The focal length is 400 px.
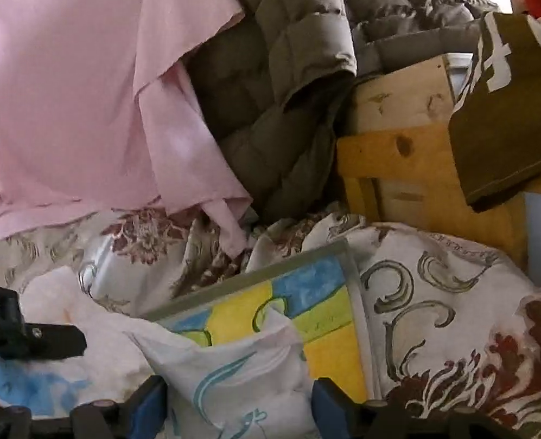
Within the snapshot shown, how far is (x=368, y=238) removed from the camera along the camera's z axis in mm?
353

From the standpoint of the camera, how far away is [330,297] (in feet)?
1.087

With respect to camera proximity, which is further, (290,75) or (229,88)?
(229,88)

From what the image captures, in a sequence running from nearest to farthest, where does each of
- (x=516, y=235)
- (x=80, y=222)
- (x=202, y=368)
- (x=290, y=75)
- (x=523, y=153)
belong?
(x=202, y=368) → (x=523, y=153) → (x=516, y=235) → (x=290, y=75) → (x=80, y=222)

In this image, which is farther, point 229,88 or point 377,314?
point 229,88

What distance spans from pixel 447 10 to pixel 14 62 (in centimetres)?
97.5

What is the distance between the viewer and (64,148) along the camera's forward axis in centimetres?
86.1

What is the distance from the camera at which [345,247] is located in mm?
356

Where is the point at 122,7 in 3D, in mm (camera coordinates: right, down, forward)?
(-360, -567, 890)

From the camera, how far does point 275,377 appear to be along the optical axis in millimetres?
124

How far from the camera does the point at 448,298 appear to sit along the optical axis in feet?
0.849

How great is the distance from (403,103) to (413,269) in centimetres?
23.3

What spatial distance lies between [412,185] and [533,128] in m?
0.200

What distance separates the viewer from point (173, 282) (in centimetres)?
51.1

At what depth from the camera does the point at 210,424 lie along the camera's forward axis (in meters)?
0.117

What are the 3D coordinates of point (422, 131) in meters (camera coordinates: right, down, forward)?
(0.150, -0.091, 0.374)

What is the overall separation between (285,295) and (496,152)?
0.720 feet

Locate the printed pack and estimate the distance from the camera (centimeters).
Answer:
(240,390), 12.1 centimeters
